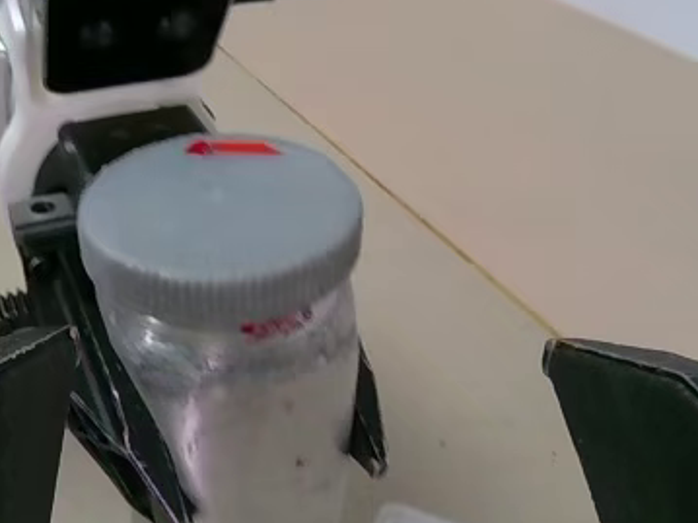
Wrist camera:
From the camera's point of view, how much farther is point (302,463) than point (172,284)? No need to be exact. Say it as you would aloud.
Three centimetres.

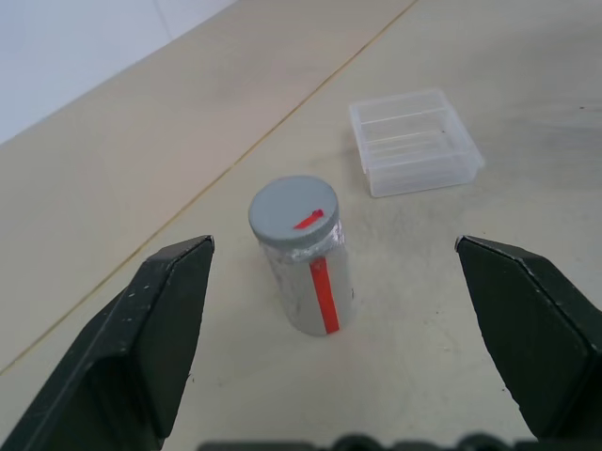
From the camera's point of view, how much farther is point (292,132) than point (404,222)? No need to be exact. Say it as you would aloud.
Eleven centimetres.

